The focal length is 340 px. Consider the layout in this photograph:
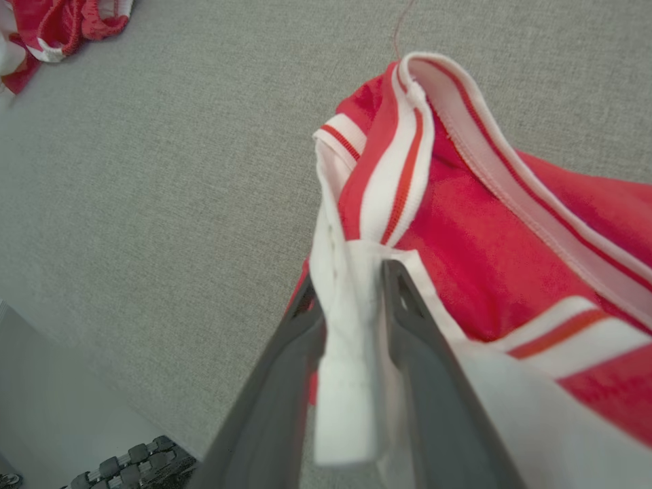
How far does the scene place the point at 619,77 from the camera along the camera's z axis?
5.70 inches

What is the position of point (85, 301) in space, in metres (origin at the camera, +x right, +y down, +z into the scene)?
(-0.179, 0.043, 0.254)

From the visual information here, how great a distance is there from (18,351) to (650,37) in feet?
3.517

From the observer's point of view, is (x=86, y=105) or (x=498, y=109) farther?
(x=86, y=105)

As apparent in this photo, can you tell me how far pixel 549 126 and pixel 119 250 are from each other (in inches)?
10.79

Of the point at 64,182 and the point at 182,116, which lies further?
the point at 64,182

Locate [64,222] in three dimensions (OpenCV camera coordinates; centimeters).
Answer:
(-21.1, -1.8, 27.5)

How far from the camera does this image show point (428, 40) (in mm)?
186

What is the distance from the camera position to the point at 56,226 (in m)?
0.279

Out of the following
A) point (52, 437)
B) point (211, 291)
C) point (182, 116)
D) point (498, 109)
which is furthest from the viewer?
point (52, 437)

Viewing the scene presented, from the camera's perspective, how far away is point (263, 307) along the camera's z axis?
188 mm

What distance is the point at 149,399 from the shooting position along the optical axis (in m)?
0.224

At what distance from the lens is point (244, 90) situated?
22.7 cm

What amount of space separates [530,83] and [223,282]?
0.645ft

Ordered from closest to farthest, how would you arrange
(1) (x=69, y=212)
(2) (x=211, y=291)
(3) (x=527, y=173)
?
1. (3) (x=527, y=173)
2. (2) (x=211, y=291)
3. (1) (x=69, y=212)

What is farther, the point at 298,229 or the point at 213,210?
the point at 213,210

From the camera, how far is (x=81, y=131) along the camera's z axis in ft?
0.948

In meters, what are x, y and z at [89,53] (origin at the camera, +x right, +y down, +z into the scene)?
(-0.225, -0.181, 0.319)

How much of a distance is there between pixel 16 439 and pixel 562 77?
106.2 cm

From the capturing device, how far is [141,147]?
9.93 inches

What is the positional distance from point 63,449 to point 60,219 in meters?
0.633

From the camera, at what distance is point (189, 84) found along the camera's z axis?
0.249 m
